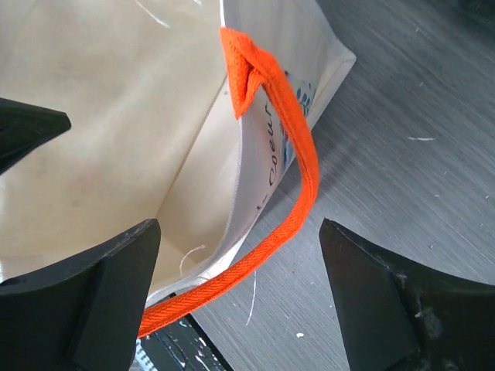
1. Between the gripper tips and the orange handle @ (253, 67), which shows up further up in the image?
the orange handle @ (253, 67)
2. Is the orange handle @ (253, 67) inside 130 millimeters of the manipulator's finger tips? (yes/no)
yes
